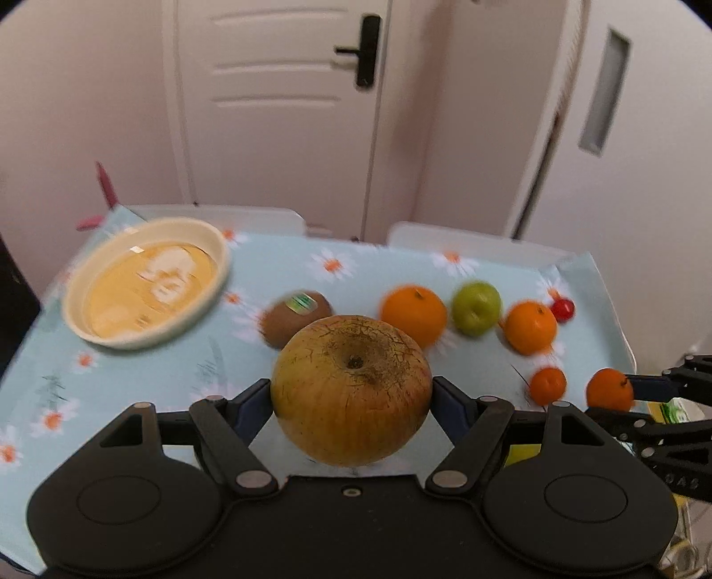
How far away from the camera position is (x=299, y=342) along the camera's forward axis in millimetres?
136

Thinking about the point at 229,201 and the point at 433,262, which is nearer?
the point at 433,262

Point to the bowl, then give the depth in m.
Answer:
(147,285), 0.325 m

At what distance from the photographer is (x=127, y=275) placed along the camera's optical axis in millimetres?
333

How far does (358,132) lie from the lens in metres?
1.09

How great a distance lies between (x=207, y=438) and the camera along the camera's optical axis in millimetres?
75

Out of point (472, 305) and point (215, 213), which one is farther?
point (215, 213)

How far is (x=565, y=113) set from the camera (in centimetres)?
31.6

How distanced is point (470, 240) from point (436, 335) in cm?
16.9

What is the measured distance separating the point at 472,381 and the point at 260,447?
0.19 meters

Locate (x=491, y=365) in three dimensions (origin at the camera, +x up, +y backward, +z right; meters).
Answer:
(-0.055, -0.298, 0.135)

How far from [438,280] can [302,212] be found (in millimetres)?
1097

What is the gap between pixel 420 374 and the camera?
0.13m

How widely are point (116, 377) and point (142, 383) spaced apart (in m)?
0.03

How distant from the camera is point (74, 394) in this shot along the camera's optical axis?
8.89 inches

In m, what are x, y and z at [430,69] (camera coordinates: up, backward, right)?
(0.812, -0.893, 0.269)

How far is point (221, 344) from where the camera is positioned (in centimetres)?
29.0

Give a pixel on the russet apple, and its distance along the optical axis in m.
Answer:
(352, 390), 0.118 m

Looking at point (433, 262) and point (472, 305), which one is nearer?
point (472, 305)
